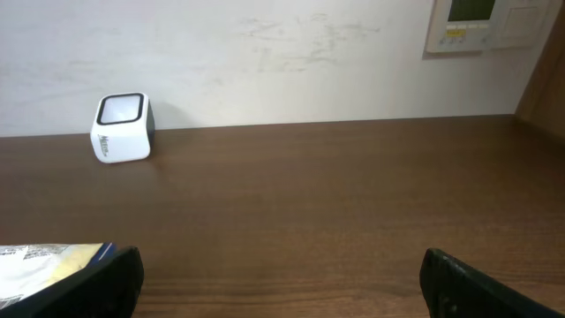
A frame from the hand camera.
Which is more close to camera, the surface at (531, 83) or the surface at (208, 15)?
(A) the surface at (531, 83) (B) the surface at (208, 15)
(B) the surface at (208, 15)
Which is more close to camera, the surface at (511, 257) or the surface at (63, 210)?
(A) the surface at (511, 257) (B) the surface at (63, 210)
(A) the surface at (511, 257)
Which is more close to camera, the surface at (313, 74) or the surface at (516, 229)?
(A) the surface at (313, 74) (B) the surface at (516, 229)
(B) the surface at (516, 229)
Is the surface at (321, 268) more than 6 inches from where the picture was taken?
(A) No (B) Yes
(B) Yes
What's the as-the-crow-flies distance from the surface at (63, 210) to the surface at (208, 15)?
(A) 8.1 inches (B) 4.2 inches (C) 15.5 inches
(C) 15.5 inches
What's the spatial distance between the surface at (511, 257) and the surface at (531, 83)?
(A) 19.4 inches (B) 30.4 inches
(A) 19.4 inches
